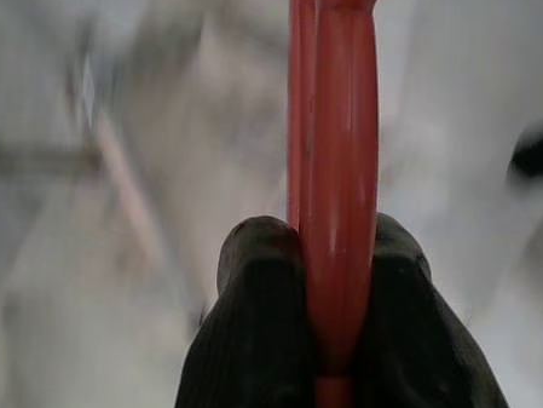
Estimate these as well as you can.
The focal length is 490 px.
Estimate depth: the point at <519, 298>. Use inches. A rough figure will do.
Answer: About 24 inches.
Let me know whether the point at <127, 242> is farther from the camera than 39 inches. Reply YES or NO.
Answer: NO.
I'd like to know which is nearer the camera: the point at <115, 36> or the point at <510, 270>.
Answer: The point at <510, 270>.
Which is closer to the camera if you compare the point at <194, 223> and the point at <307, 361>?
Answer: The point at <307, 361>.
